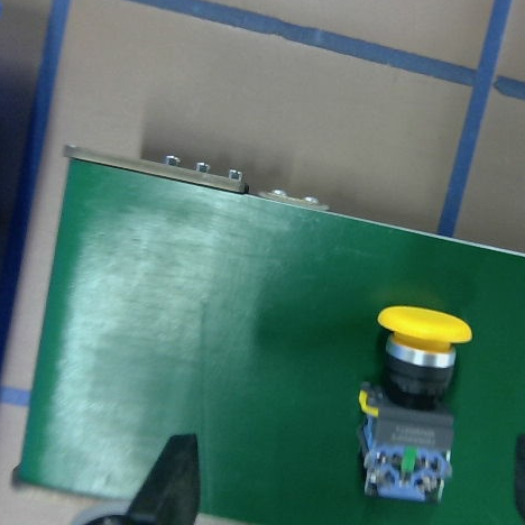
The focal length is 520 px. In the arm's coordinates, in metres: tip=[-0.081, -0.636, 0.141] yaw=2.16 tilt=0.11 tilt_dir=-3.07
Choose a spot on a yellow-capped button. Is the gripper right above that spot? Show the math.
Yellow-capped button: pixel (424, 329)
Spot straight below the gripper: (340, 378)
Error right in the picture ≈ 0.037 m
Error up in the picture ≈ 0.023 m
Picture right, in the arm's axes = (cos(yaw), sin(yaw)) = (cos(2.16), sin(2.16)) = (-0.556, 0.831)
Picture up, in the arm's axes = (-sin(yaw), cos(yaw)) = (-0.831, -0.556)
Move = error right × picture right + error up × picture up = 0.037 × (-0.556, 0.831) + 0.023 × (-0.831, -0.556) = (-0.040, 0.018) m
New position = tip + move = (-0.081, -0.636) + (-0.040, 0.018) = (-0.121, -0.618) m
Distance to move = √((-0.040)² + 0.018²) = 0.044 m
Lined up (within 0.02 m)? 0.044 ≥ 0.02, so no
